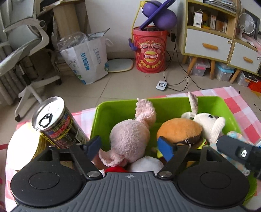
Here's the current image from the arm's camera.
(1) Let me know the depth of pixel 106,21. Round it. Write numbers in words.
Solution: eighty-six centimetres
(2) Tell me the distance from the viewpoint to the pink plush at 130,137. Round it. Write numbers in words.
Solution: fifteen centimetres
(3) What distance is the white rabbit doll at 207,122 from the camera at? Round it. Write numbers in words.
Solution: sixteen centimetres
